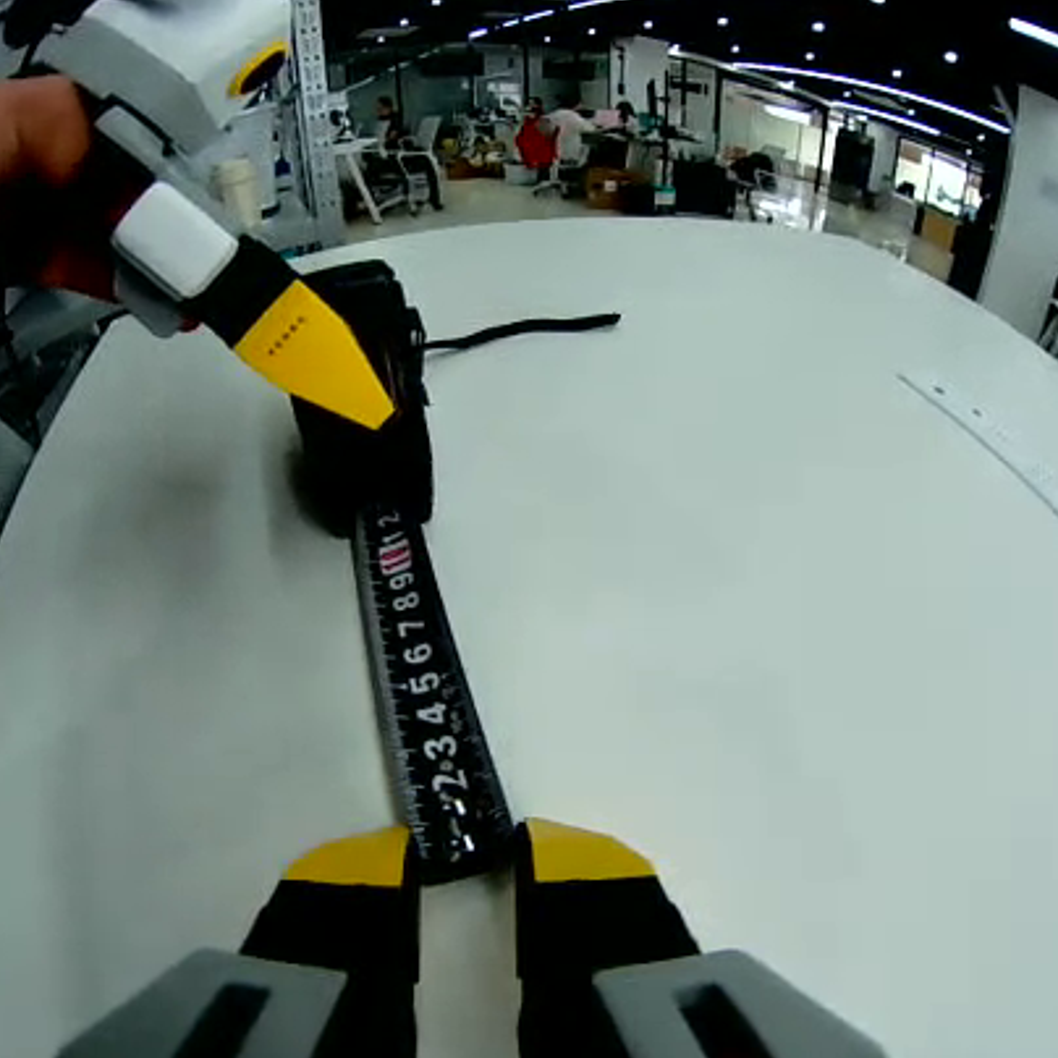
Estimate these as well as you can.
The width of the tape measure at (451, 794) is 2 centimeters.
